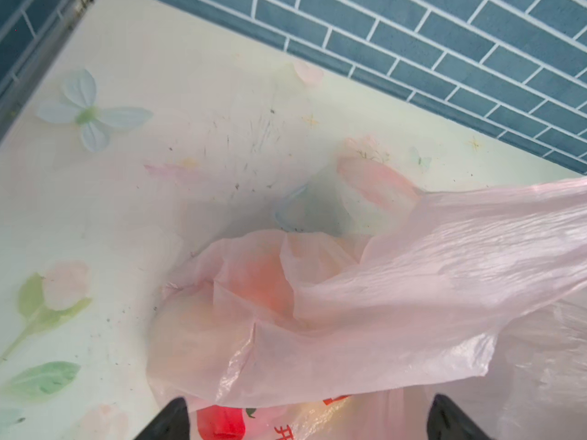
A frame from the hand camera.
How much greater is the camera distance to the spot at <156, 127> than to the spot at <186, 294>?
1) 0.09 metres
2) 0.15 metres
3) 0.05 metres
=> 1) 0.09 metres
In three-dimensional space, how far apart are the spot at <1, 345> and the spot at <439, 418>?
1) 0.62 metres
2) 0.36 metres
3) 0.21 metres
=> 2) 0.36 metres
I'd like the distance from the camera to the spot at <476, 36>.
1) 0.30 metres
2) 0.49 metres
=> 2) 0.49 metres
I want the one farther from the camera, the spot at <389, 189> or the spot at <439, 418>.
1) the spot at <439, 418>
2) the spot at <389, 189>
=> 2) the spot at <389, 189>
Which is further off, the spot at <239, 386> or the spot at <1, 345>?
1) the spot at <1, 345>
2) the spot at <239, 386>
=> 1) the spot at <1, 345>
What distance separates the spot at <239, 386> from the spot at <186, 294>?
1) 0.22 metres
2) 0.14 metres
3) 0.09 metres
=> 2) 0.14 metres
